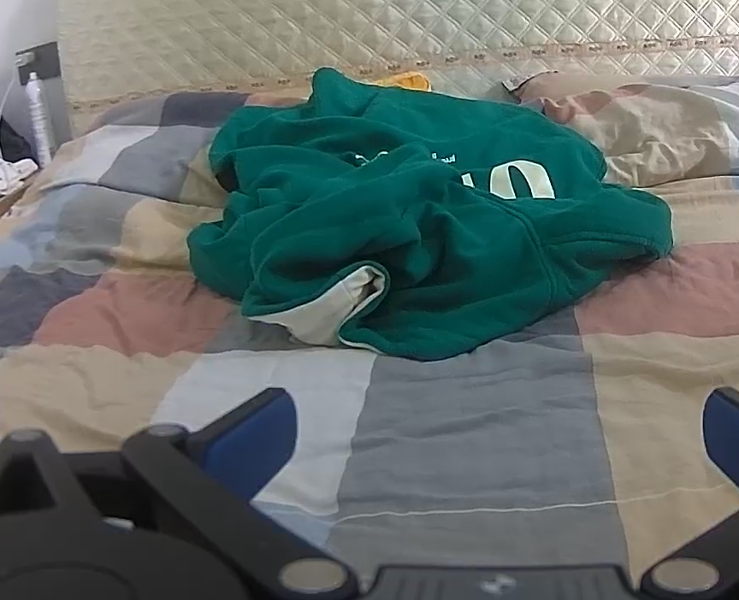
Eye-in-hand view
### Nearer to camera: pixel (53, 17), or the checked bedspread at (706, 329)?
the checked bedspread at (706, 329)

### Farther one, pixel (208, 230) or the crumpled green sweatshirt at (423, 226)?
pixel (208, 230)

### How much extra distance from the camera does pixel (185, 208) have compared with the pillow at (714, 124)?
around 0.146 m

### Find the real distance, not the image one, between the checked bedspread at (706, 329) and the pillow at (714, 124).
around 0.416 m

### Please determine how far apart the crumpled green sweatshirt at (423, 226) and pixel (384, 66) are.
around 0.765 m

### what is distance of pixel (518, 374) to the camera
around 0.453 m

